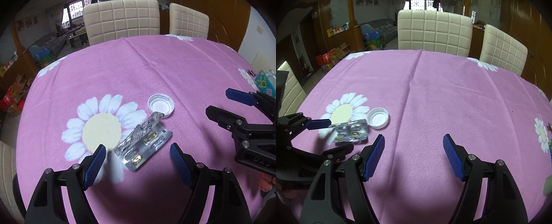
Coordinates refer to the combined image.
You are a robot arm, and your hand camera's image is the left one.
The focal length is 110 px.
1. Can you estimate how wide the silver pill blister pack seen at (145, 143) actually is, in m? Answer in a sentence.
The span of the silver pill blister pack seen at (145, 143) from edge to edge is 0.038 m.
